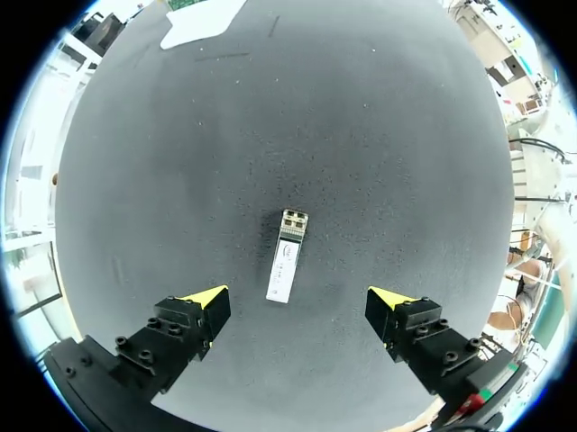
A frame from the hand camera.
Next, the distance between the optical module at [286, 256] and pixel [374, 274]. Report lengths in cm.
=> 6.0
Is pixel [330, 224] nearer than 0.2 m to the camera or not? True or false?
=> True.
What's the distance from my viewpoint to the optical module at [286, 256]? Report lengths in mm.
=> 106
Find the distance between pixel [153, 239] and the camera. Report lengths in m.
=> 0.108
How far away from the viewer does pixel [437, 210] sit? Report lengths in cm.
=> 11.5
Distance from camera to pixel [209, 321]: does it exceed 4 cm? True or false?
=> True.
